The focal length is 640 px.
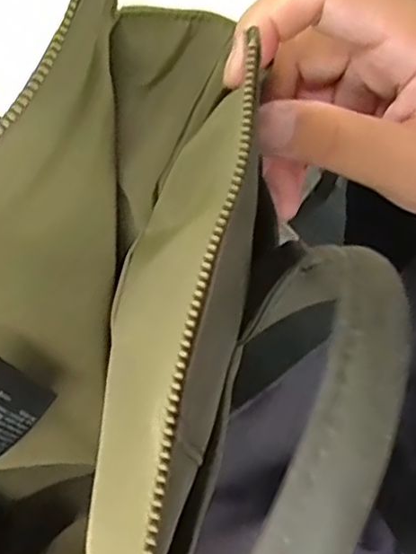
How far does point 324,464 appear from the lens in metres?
0.105

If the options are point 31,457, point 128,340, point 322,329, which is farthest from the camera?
point 322,329

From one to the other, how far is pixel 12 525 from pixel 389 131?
8.93 inches

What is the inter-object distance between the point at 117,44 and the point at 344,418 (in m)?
0.165

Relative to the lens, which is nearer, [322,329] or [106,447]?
[106,447]

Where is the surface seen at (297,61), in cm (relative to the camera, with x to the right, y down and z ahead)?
(3.4, -8.3, 24.7)

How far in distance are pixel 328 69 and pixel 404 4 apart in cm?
3.8

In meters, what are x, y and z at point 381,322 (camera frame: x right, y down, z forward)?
(0.032, 0.008, 0.119)

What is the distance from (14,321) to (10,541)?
0.336 feet

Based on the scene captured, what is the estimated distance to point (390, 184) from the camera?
0.777 ft

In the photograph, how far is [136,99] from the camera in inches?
9.67

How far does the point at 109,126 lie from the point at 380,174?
10.1 centimetres

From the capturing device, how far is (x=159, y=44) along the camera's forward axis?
9.01 inches

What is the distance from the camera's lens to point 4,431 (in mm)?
222

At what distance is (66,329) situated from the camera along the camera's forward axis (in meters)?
0.264

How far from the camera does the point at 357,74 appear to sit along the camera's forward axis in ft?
0.816

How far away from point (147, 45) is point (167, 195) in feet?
0.179

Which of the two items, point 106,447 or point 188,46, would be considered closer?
point 106,447

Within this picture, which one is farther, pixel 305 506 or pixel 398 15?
pixel 398 15

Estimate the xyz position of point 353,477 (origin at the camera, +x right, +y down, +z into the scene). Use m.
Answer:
(0.023, 0.032, 0.103)

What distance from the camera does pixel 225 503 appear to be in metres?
0.437

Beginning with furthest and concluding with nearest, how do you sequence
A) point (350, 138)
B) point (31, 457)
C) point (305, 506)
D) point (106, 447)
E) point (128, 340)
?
point (31, 457)
point (350, 138)
point (128, 340)
point (106, 447)
point (305, 506)

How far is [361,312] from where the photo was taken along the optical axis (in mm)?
119
